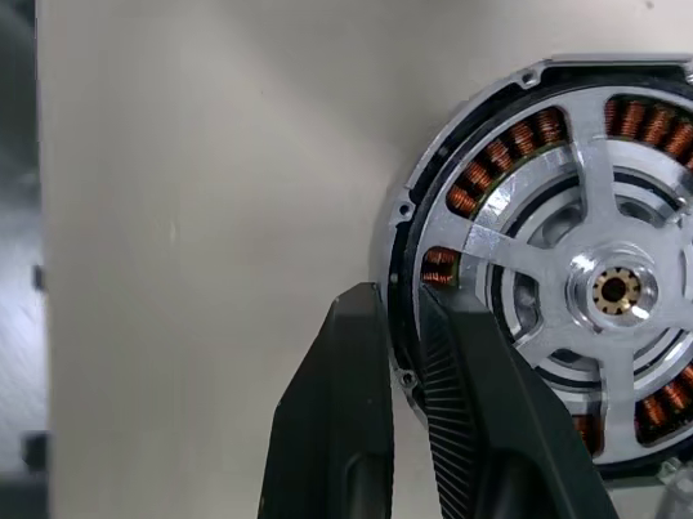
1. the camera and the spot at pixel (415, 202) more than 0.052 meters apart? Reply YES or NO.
YES
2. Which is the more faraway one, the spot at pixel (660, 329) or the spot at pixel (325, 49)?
the spot at pixel (325, 49)
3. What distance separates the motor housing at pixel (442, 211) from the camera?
0.096 meters
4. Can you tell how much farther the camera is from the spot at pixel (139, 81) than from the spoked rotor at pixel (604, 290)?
0.029 meters
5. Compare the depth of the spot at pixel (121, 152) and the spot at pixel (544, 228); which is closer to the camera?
the spot at pixel (544, 228)
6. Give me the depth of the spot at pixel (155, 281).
0.117 meters
